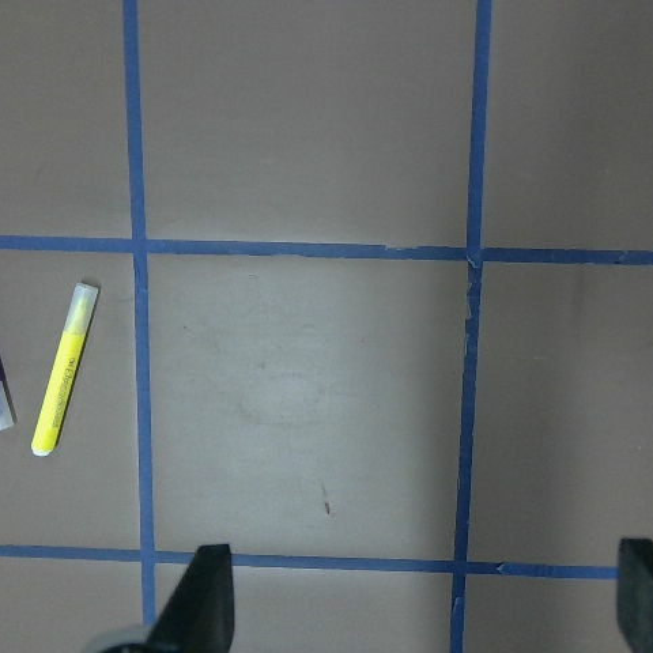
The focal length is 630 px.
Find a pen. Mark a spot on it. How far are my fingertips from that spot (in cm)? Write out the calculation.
Where the fingertips would meet: pixel (421, 555), depth ≈ 16.0 cm
Pen: pixel (67, 357), depth ≈ 46.0 cm
Ahead = object depth − fingertip depth = 46.0 − 16.0 = 30.0 cm
Right of the fingertips ≈ -23.5 cm
Down from the fingertips ≈ -3.7 cm
Total distance = √(ahead² + right² + down²) = √(30.0² + (-23.5)² + (-3.7)²) = 38.3 cm
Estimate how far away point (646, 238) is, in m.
0.446
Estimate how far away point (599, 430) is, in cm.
46.8
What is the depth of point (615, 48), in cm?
42.7
